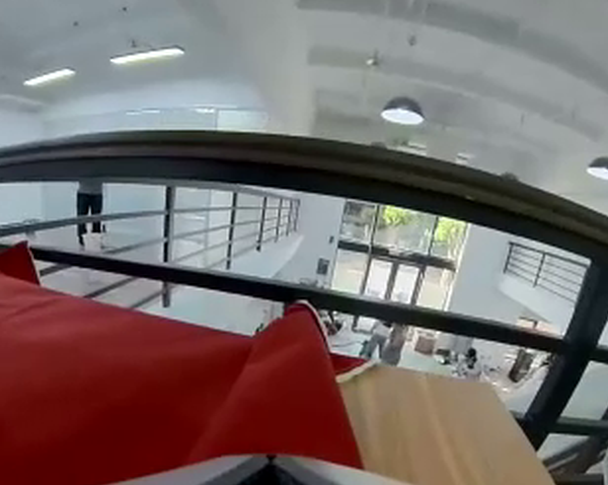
I'm checking: the spot at pixel [0, 349] further than 16 inches from the camera?
no

the depth at the spot at pixel [62, 363] in inches? Number only.
8.6

For the log: distance between the spot at pixel [64, 176] and the spot at pixel [38, 359] in inches? Number only.
16.5

Depth of the spot at pixel [500, 192] from the viewer in inches? Number only.
16.1

How far away does the spot at pixel [38, 359] sit from the point where this was shot in inches? Number only.
8.4

Is it the spot at pixel [64, 176] or the spot at pixel [48, 68] that's closer to the camera?
spot at pixel [64, 176]

